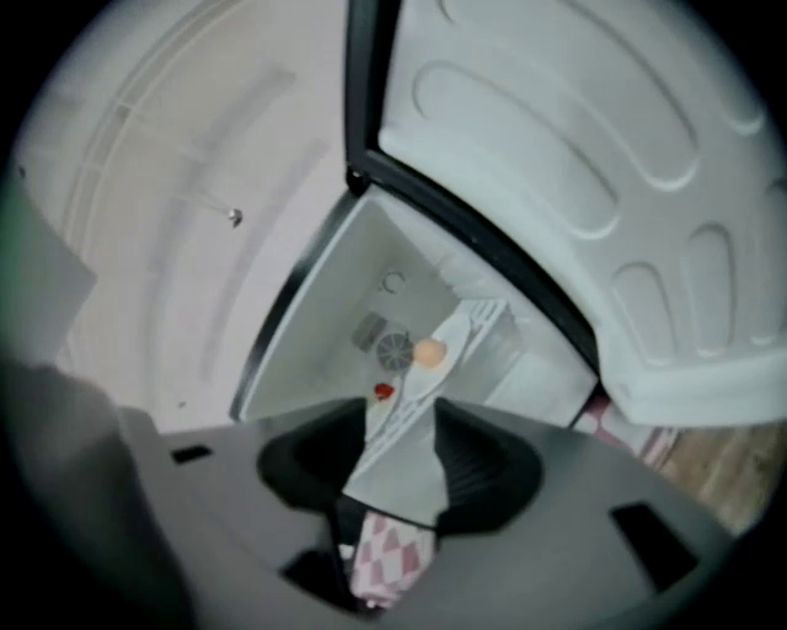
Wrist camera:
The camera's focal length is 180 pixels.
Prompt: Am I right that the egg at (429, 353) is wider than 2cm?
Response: Yep.

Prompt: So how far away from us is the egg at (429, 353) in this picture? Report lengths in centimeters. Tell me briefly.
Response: The camera sees the egg at (429, 353) at a depth of 23.9cm.

